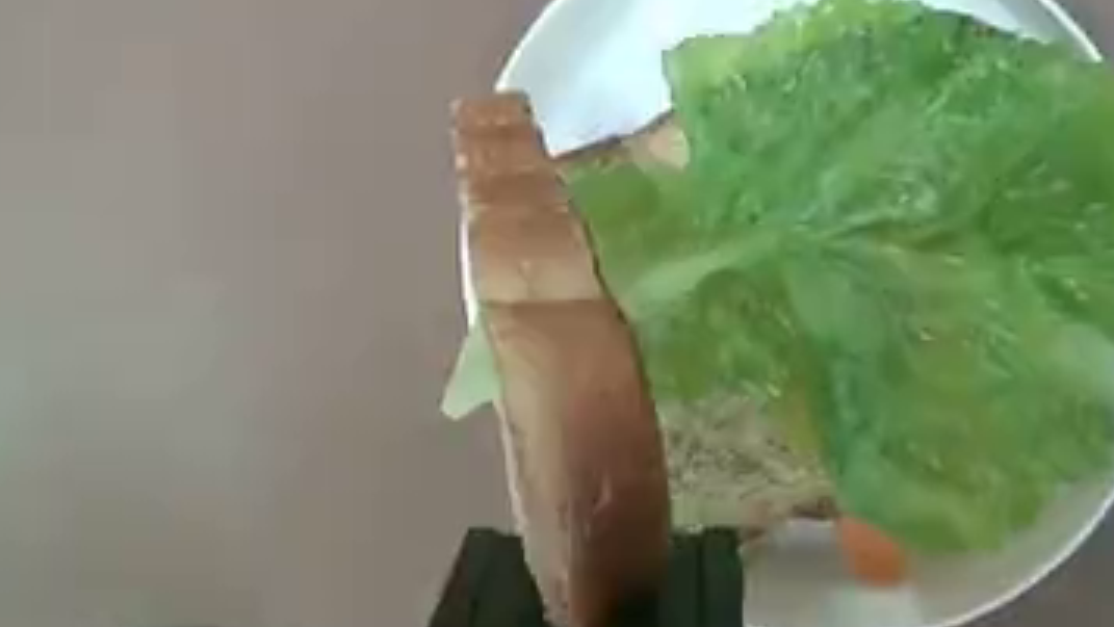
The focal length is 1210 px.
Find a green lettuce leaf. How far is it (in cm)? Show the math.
Location: (894, 254)
Endpoints: (808, 424), (940, 14)
Apparent size = sqrt((940 - 808)**2 + (424 - 14)**2) = 431 px
Actual size ~ 9.5 cm
Depth = focal length * actual size / apparent size = 1210 * 9.5 / 431 = 26.7 cm
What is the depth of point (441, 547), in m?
0.376
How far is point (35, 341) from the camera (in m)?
0.453
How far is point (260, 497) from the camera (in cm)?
40.9
